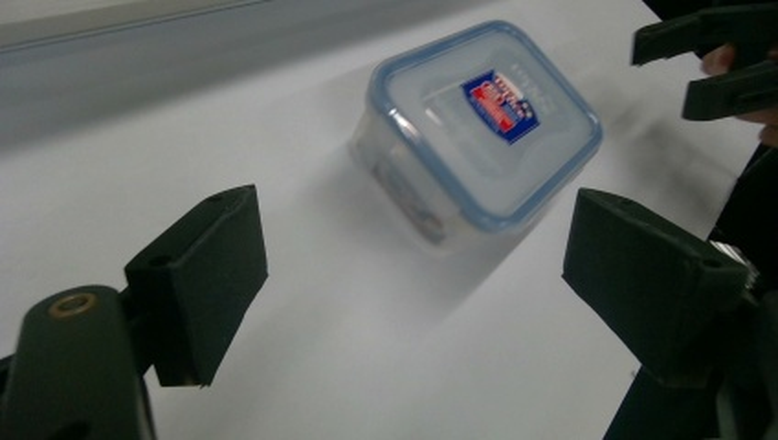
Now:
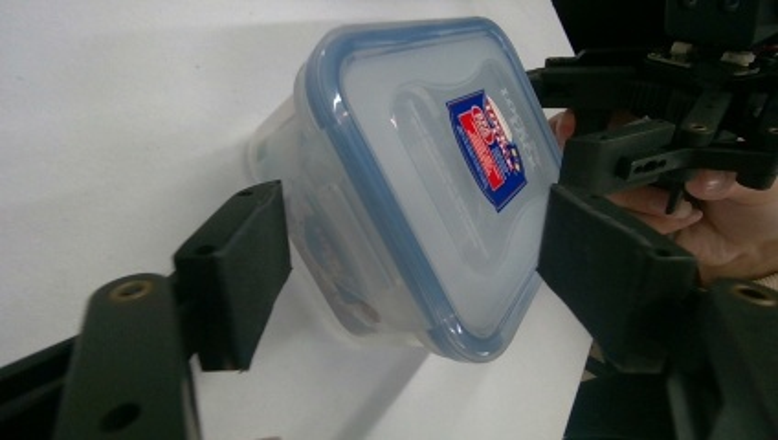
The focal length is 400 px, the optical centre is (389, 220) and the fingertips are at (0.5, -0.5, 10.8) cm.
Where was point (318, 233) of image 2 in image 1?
[396, 179]
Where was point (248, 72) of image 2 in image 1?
[344, 102]
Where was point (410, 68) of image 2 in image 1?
[432, 71]
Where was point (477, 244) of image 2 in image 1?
[493, 166]
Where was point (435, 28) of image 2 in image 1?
[449, 41]
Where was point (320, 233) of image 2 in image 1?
[397, 179]
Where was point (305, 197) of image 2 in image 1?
[383, 158]
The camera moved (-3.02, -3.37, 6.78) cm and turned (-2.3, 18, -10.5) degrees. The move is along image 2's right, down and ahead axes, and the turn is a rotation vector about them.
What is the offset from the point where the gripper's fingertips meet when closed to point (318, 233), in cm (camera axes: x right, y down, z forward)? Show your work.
Match in image 1: (396, 179)
Lens distortion: small
Without the rotation = (396, 179) rotated by (2.3, -18, 10.5) degrees = (277, 151)
Shift in y = 151 − 233 = -82 px
Pixels from centre = 151 − 220 = -69 px
Depth = (focal length × move down − pixels from centre × move ahead) / shift = (400 × (-3.37) − (-69) × 6.78) / (-82) = (-1348 − (-467.82)) / (-82) = -880.18 / (-82) = 10.7 cm
Right of the camera = (x − centre x) × depth / focal length = (318 − 389) × 10.7 / 400 = -1.9 cm
Down from the camera = (y − centre y) × depth / focal length = (233 − 220) × 10.7 / 400 = 0.3 cm
Offset = (right, down, depth) − fingertips = (-1.9, 0.3, 10.7) − (0.5, -0.5, 10.8) = (-2.4, 0.8, -0.1) cm
Between the fingers? maybe
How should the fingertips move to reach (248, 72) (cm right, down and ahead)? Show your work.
Match in image 1: (344, 102)
Lens distortion: small, but the point shifts too little to triangulate reliably
Depth ≈ 13.3 cm
Right of the camera = (x − centre x) × depth / focal length = (248 − 389) × 13.3 / 400 = -4.7 cm
Down from the camera = (y − centre y) × depth / focal length = (72 − 220) × 13.3 / 400 = -4.9 cm
Offset = (right, down, depth) − fingertips = (-4.7, -4.9, 13.3) − (0.5, -0.5, 10.8) = (-5.2, -4.4, 2.5) cm
Between the fingers? no
